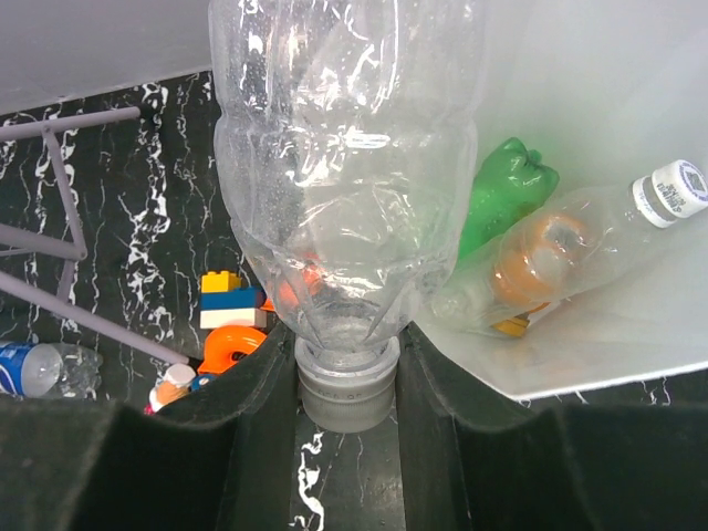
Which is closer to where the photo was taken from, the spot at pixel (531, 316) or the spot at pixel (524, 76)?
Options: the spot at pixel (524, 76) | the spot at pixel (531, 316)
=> the spot at pixel (524, 76)
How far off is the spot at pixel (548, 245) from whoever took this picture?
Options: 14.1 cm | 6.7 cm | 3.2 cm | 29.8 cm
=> 29.8 cm
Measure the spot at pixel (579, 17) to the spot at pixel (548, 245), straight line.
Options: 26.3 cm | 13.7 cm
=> 13.7 cm
